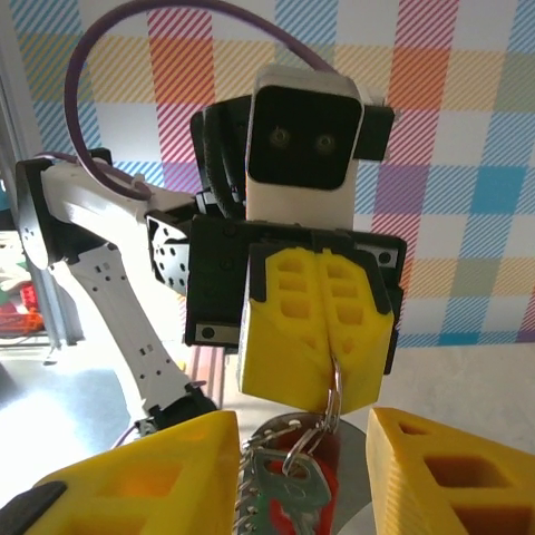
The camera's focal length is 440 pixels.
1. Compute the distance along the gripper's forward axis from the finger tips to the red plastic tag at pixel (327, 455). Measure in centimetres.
2.1 cm.
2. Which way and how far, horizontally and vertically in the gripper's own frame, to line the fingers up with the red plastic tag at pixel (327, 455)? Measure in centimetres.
Right by 0.7 cm; down by 3.1 cm.
